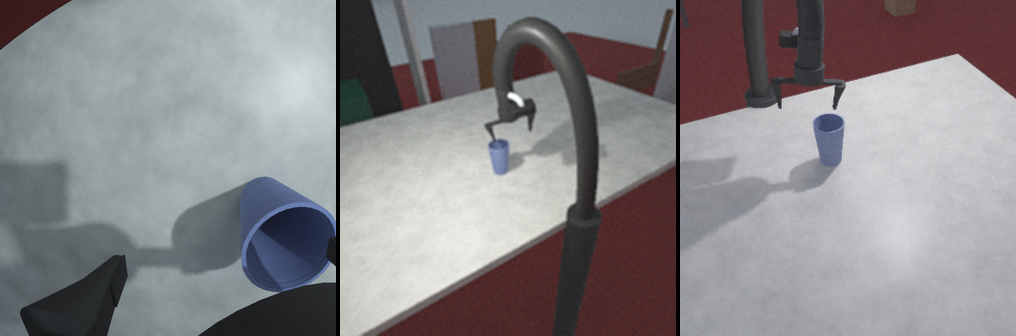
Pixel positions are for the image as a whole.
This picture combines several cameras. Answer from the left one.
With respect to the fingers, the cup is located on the right.
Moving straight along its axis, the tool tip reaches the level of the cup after 3.4 inches.
